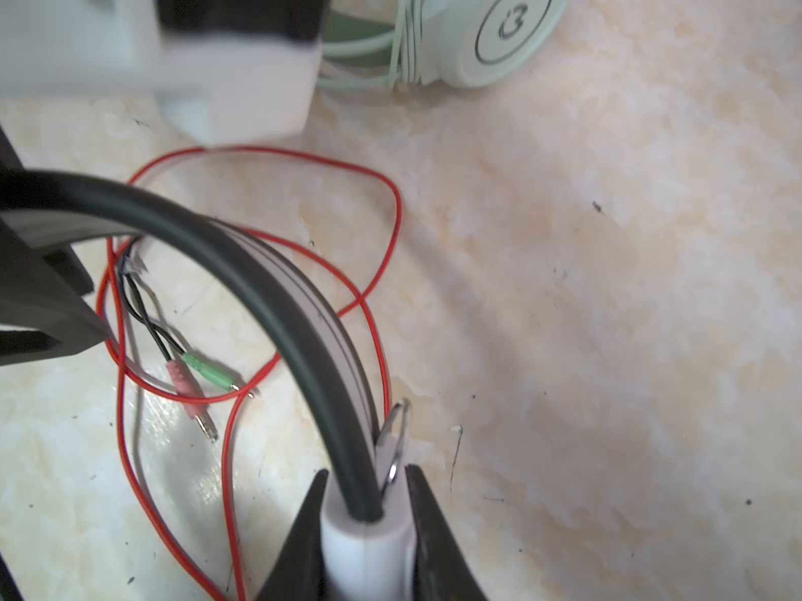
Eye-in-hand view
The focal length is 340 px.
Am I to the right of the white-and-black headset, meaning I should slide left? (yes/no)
no

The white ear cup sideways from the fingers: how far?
78 mm right

